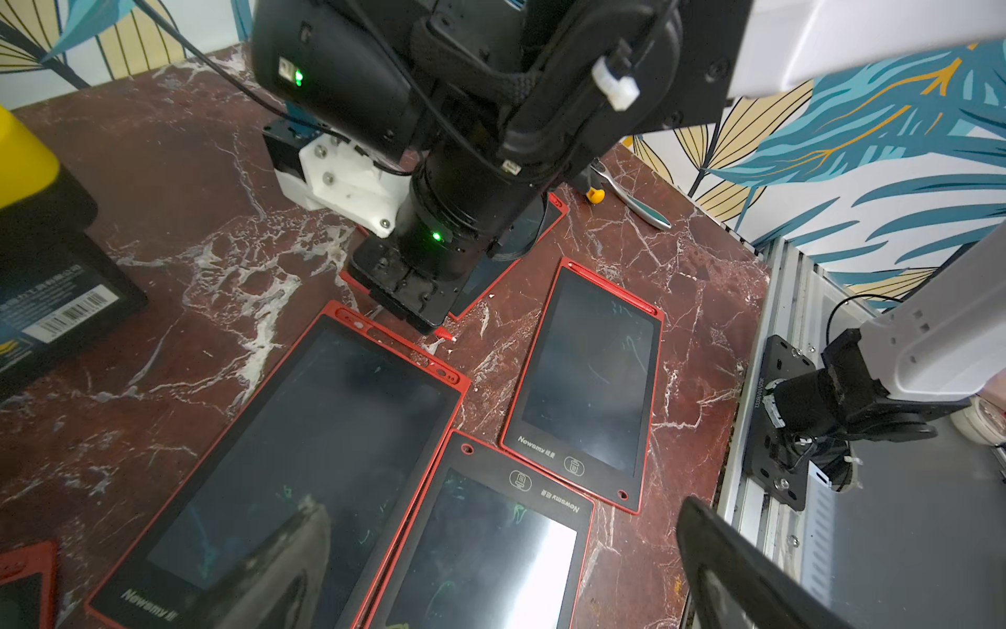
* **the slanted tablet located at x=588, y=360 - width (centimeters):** 14.4
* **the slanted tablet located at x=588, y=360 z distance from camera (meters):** 0.374
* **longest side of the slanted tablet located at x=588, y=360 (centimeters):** 22.1
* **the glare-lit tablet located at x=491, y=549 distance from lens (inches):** 10.8
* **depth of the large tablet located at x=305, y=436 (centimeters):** 26.7
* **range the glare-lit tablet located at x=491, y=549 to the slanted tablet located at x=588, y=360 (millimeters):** 189
